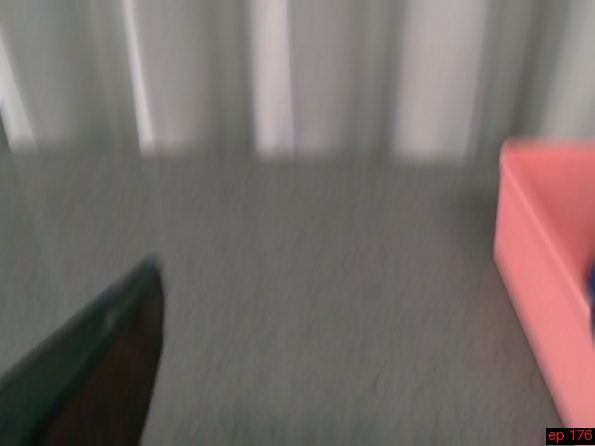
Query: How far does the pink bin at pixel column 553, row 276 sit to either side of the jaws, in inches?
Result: right 5.8
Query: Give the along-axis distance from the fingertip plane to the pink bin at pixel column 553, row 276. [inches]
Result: 8.8
